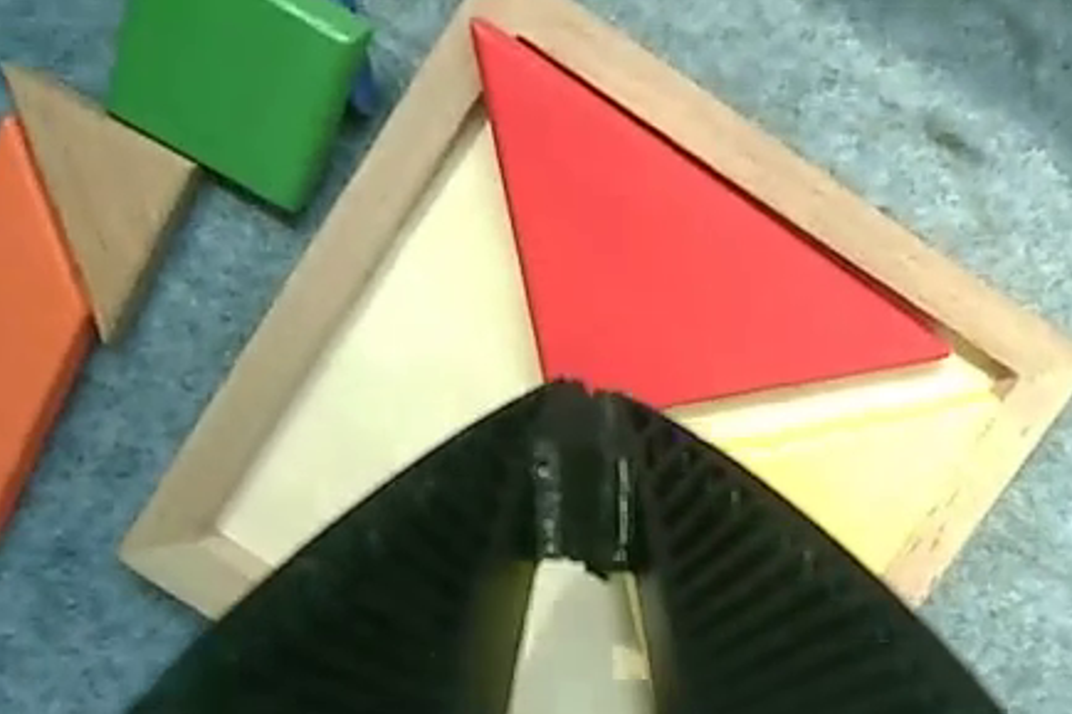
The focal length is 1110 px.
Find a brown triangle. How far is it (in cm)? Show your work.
Location: (102, 198)
Opposite edges: (51, 206), (180, 155)
Apparent size = √((180 - 51)² + (206 - 155)²) = 139 px
Physical size ≈ 2.3 cm
Depth = focal length · physical size / apparent size = 1110 · 2.3 / 139 = 18.4 cm
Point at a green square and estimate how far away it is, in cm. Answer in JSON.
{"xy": [240, 58], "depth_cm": 17.2}
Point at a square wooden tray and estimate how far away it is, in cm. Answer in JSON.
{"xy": [332, 275], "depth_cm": 18.5}
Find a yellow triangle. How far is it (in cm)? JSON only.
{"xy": [860, 465], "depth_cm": 19.0}
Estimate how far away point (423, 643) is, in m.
0.086
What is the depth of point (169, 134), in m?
0.180
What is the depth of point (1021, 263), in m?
0.194
